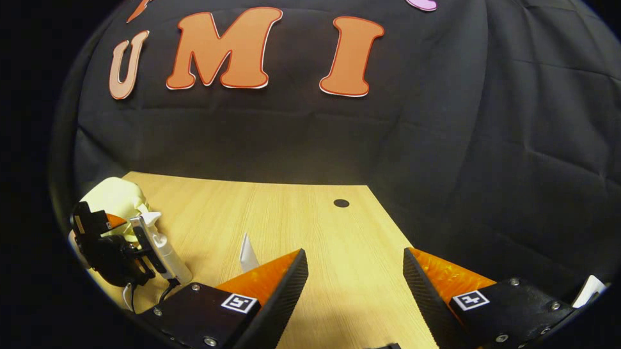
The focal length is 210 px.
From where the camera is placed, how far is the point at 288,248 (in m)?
0.46

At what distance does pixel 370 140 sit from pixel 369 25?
0.46 meters

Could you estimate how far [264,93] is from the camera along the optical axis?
22.57 inches

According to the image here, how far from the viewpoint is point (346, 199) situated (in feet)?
2.31

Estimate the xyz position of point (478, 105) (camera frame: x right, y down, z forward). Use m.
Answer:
(0.574, -0.271, 0.505)

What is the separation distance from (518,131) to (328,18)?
29.11 inches

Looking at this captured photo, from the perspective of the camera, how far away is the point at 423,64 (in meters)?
0.56

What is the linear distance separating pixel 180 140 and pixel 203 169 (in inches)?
5.97

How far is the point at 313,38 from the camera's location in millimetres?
488

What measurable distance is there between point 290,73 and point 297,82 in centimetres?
3.7

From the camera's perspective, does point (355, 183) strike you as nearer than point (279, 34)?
No

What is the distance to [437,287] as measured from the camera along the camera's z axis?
0.263 ft

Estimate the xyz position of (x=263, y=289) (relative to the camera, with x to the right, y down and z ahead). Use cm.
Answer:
(-2.9, 7.2, 9.7)

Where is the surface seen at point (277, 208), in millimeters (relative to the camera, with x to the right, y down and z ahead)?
(-104, 116, 620)

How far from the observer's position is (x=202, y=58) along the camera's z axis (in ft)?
1.55

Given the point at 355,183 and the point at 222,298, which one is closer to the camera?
the point at 222,298

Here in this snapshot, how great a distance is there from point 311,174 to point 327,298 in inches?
20.30

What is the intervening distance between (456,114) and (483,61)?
0.27m

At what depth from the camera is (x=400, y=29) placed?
1.562 ft

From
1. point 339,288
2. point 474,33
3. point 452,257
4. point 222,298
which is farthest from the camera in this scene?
point 452,257

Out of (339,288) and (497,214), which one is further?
(497,214)

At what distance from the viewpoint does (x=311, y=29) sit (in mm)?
470

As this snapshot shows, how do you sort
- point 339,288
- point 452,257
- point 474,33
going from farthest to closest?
point 452,257, point 474,33, point 339,288
